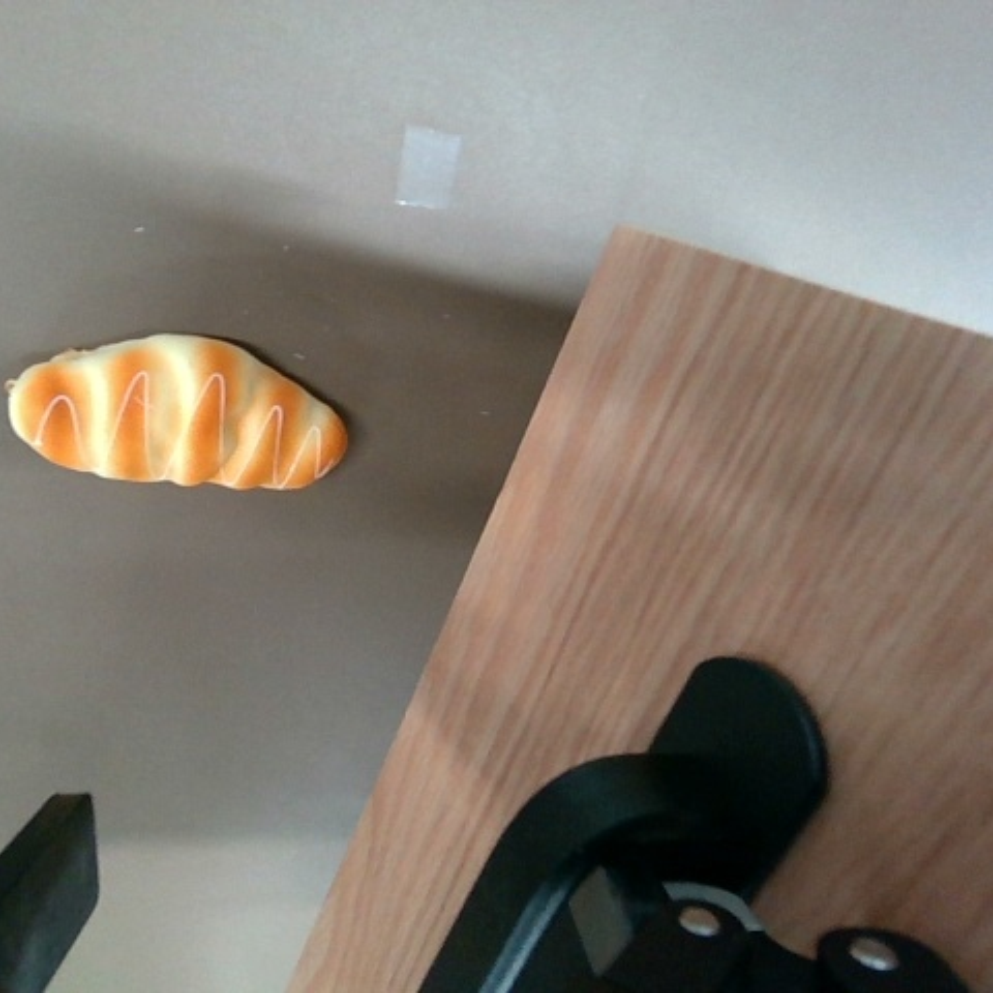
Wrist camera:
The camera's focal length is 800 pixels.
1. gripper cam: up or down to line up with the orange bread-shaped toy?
up
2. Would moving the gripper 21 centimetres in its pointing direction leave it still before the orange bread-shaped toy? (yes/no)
no
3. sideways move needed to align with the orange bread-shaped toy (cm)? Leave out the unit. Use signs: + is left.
+6.7
